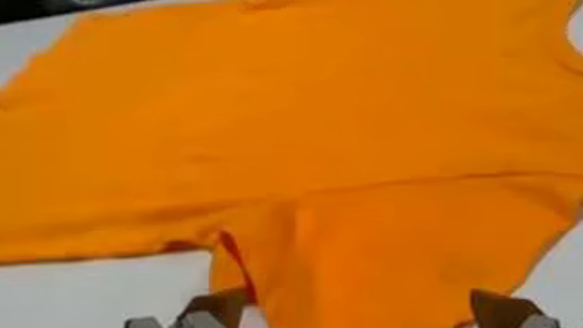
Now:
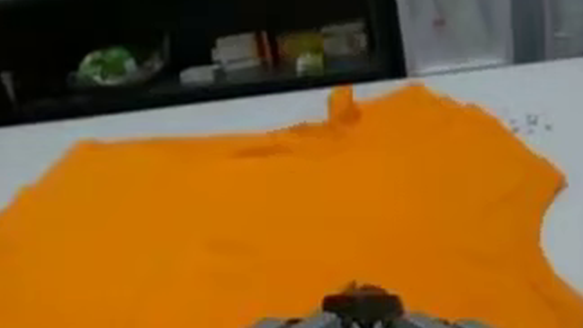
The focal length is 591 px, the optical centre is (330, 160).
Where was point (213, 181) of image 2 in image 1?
[216, 59]
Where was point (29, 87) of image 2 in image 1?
[1, 9]
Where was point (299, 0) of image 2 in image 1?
out of view
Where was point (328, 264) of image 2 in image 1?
[353, 124]
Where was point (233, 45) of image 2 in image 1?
out of view
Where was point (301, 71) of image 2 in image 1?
out of view
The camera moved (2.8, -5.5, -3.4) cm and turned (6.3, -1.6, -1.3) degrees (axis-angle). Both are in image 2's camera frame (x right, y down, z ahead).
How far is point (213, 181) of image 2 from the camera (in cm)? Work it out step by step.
Match in image 1: (216, 59)
Lens distortion: small
With the camera's turn undone = (216, 59) rotated by (-6.3, 1.6, 1.3) degrees = (236, 123)
Disparity in y = 123 − 181 = -58 px
Pixels from centre = 123 − 160 = -37 px
Depth = (focal length × move down − pixels from centre × move ahead) ÷ disparity = (591 × (-5.5) − (-37) × (-3.4)) ÷ (-58) = (-3250.5 − 125.8) ÷ (-58) = -3376.3 ÷ (-58) = 58.2 cm
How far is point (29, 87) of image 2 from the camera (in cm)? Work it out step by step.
Match in image 1: (1, 9)
Lens distortion: small
With the camera's turn undone = (1, 9) rotated by (-6.3, 1.6, 1.3) degrees = (32, 71)
Disparity in y = 71 − 87 = -16 px
Pixels from centre = 71 − 160 = -89 px
Depth = (focal length × move down − pixels from centre × move ahead) ÷ disparity = (591 × (-5.5) − (-89) × (-3.4)) ÷ (-16) = (-3250.5 − 302.6) ÷ (-16) = -3553.1 ÷ (-16) = 222.1 cm
